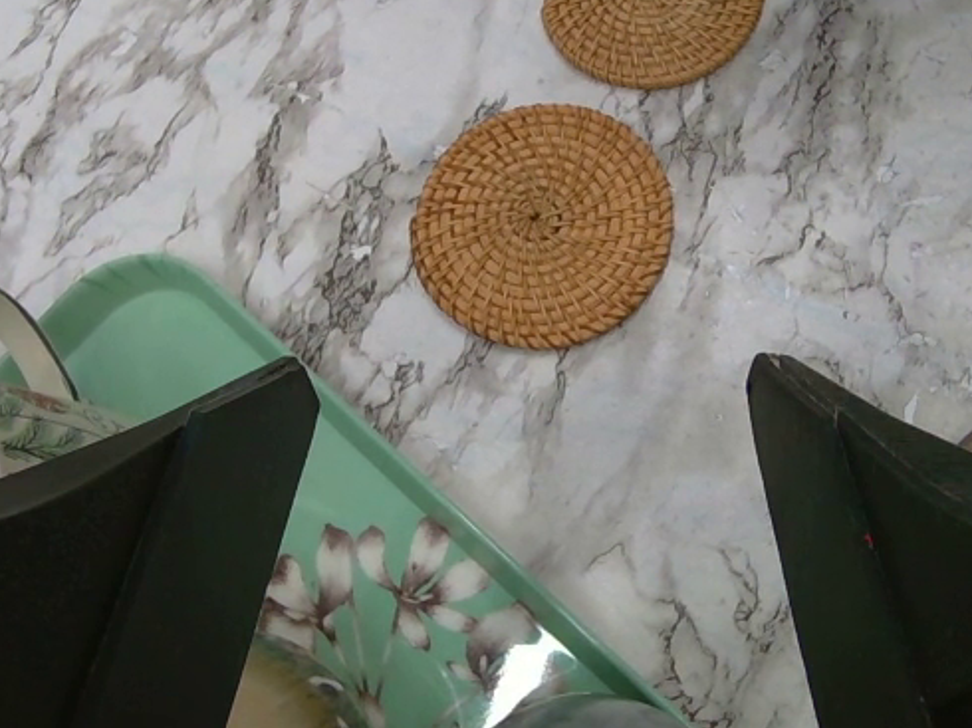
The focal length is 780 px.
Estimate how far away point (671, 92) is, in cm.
33.3
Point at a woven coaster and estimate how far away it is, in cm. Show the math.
Position in the image: (544, 223)
Endpoints: (488, 338), (600, 113)
Size in the image = √((600 − 488)² + (338 − 113)²) = 251 px
Actual size ≈ 10.5 cm
Depth = focal length × actual size / size in the image = 780 × 10.5 / 251 = 32.6 cm
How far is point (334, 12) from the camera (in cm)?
37.3
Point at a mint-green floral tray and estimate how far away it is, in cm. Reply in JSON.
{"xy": [433, 629], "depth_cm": 27.3}
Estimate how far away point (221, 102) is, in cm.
36.6
